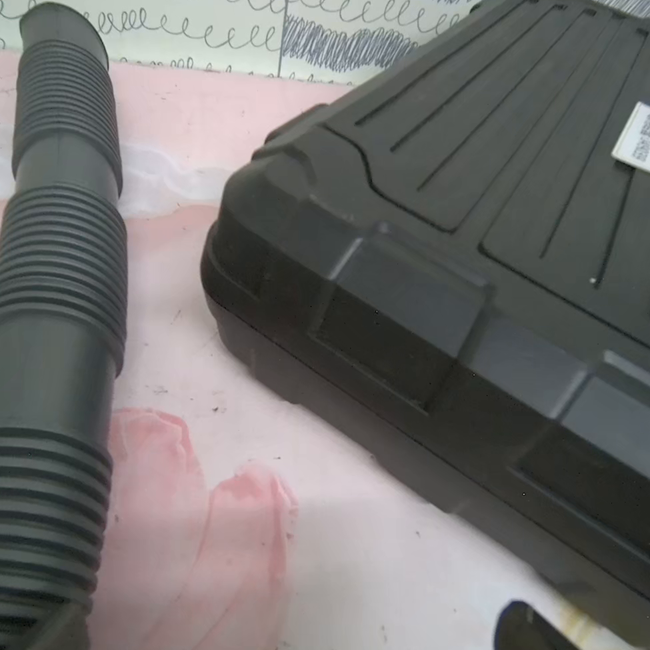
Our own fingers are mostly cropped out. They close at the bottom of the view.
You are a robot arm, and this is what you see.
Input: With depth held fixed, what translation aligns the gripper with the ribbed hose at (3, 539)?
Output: left 67 mm, up 9 mm
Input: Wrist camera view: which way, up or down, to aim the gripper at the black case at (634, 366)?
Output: up
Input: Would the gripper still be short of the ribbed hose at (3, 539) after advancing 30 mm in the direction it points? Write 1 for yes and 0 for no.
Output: 0
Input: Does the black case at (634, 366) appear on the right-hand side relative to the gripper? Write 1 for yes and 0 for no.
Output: 1
